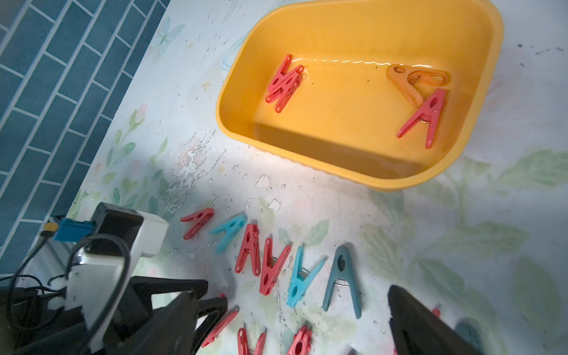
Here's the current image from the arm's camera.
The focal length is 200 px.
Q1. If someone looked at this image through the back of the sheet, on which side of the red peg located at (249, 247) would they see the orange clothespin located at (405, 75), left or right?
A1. left

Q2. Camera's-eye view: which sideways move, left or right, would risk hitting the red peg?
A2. left

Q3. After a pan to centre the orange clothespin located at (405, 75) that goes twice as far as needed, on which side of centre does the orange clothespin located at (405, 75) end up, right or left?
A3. left

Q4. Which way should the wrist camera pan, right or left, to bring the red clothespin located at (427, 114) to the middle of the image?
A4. right

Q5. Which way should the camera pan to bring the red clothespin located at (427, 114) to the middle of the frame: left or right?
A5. right

